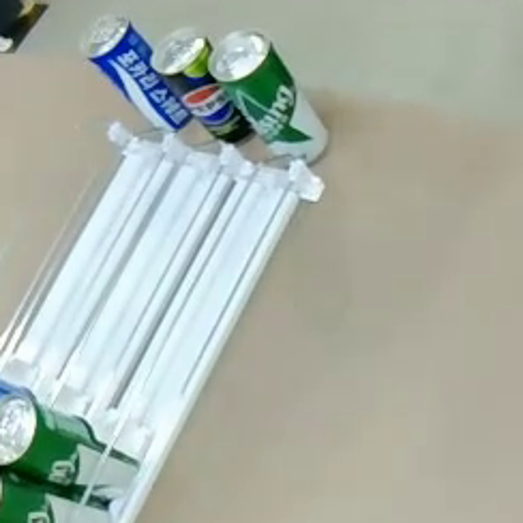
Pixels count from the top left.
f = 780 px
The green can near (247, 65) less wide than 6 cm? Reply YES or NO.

YES

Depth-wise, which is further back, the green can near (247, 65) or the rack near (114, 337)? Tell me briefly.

The rack.

